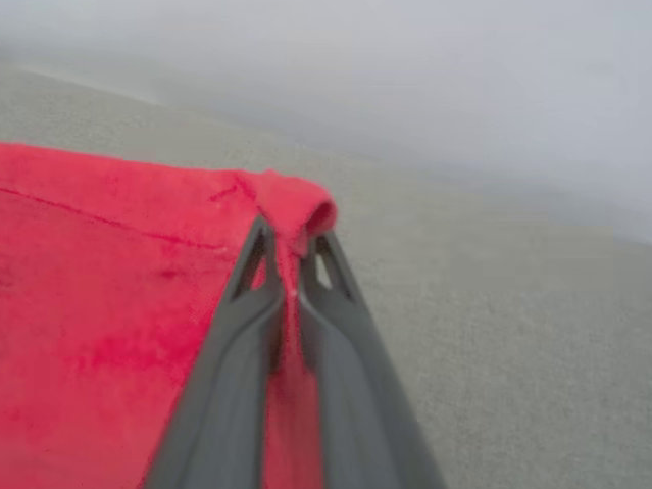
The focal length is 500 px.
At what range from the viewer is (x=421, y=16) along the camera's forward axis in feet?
1.584

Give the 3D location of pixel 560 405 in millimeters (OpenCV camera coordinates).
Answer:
(153, 105, 352)

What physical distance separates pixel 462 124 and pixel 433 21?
131 millimetres

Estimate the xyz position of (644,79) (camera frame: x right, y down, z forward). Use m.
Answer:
(0.299, -0.156, 0.477)

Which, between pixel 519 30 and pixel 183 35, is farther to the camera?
pixel 183 35

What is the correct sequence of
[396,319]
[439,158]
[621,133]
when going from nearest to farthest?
[396,319], [621,133], [439,158]

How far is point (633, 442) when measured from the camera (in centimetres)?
34.7

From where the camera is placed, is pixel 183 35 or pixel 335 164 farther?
pixel 183 35

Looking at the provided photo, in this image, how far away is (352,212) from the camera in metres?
0.419

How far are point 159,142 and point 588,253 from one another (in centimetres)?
38.4

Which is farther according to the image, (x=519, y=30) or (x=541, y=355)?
(x=519, y=30)

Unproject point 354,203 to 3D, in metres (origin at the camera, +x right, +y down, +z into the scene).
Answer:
(0.023, -0.036, 0.426)

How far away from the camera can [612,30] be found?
0.447 metres

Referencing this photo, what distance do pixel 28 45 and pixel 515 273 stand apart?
2.348 ft

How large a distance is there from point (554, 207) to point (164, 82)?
20.85 inches

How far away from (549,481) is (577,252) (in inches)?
7.65

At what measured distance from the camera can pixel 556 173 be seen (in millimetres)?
592

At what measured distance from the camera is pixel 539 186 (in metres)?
0.618

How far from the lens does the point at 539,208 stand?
2.109ft

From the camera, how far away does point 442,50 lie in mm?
507

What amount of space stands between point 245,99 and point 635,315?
477 mm

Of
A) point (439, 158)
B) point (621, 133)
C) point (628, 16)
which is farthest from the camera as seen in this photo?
point (439, 158)

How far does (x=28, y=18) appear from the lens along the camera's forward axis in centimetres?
63.3
